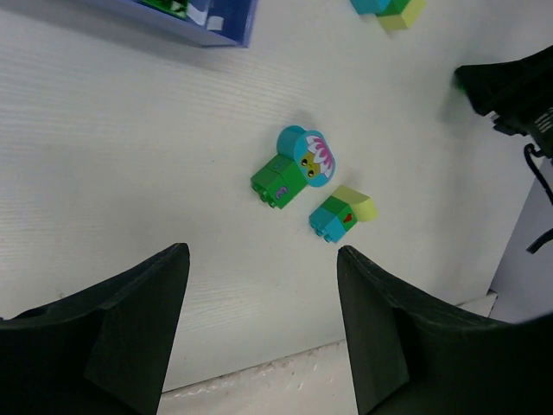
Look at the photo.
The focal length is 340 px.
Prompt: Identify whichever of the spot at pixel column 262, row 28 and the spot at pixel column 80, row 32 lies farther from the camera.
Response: the spot at pixel column 262, row 28

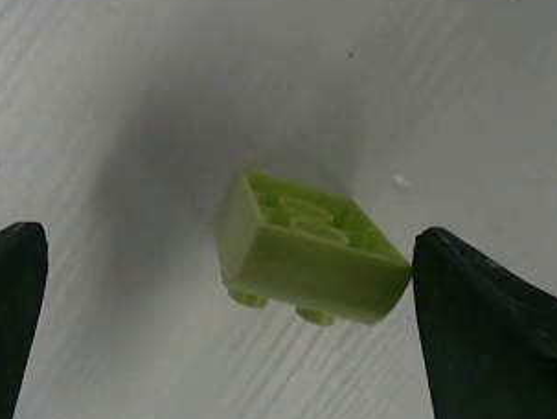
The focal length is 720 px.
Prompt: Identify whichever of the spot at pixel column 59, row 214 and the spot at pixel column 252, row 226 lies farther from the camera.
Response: the spot at pixel column 59, row 214

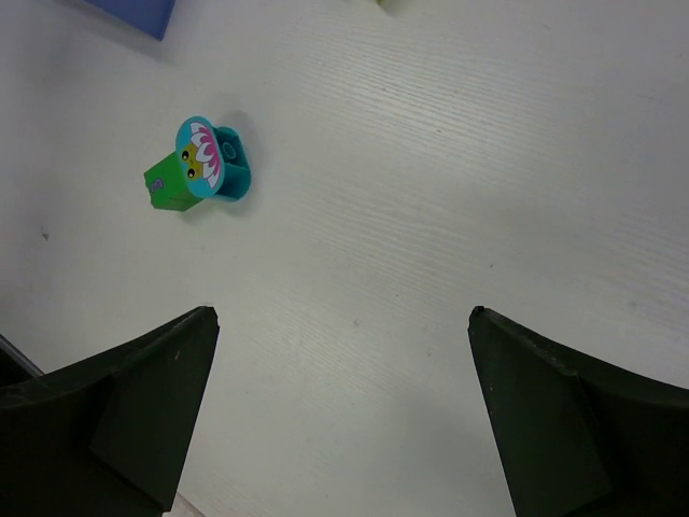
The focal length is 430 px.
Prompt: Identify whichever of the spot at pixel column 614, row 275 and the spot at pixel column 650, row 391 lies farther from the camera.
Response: the spot at pixel column 614, row 275

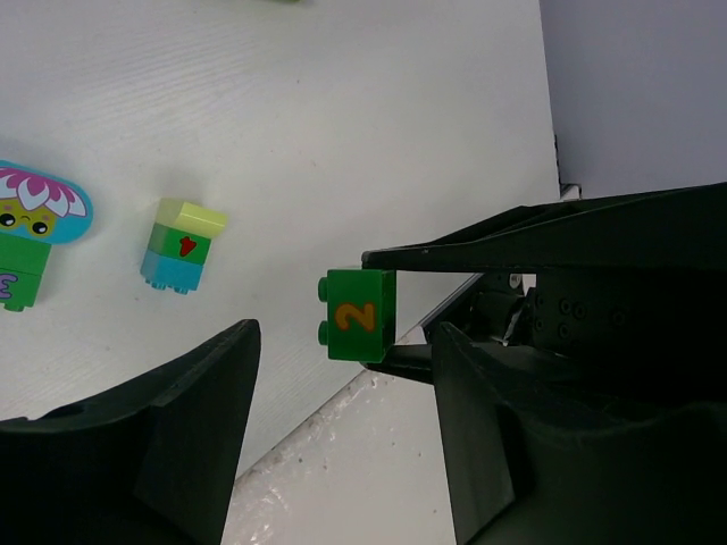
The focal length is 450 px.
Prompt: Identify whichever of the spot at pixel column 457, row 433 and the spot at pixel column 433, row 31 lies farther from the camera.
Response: the spot at pixel column 433, row 31

